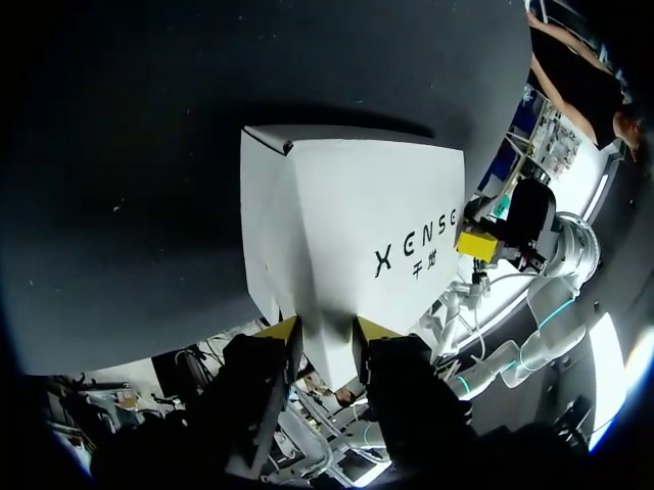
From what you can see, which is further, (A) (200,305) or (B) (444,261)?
(B) (444,261)

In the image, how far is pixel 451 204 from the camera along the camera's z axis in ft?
0.54

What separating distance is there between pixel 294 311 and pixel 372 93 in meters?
0.15

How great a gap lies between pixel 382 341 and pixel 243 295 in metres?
0.14

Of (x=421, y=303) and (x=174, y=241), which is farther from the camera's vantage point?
(x=421, y=303)

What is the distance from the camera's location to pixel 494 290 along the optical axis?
11.997ft

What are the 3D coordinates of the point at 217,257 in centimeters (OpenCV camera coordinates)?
(-7.8, 1.2, 13.5)

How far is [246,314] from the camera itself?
0.21 meters

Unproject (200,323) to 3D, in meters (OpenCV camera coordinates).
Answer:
(-0.124, 0.081, 0.171)

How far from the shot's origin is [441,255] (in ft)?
0.57

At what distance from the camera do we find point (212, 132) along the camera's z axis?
0.266 ft

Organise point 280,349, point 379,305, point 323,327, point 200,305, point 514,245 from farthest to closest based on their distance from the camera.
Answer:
point 514,245 → point 200,305 → point 379,305 → point 323,327 → point 280,349

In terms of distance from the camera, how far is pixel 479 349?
384.3cm

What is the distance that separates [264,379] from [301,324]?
0.05m

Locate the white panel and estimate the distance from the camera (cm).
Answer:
(347, 234), 9.4 cm

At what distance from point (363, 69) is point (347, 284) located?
0.12 meters

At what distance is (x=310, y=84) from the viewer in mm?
92

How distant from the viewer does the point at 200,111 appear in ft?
0.23
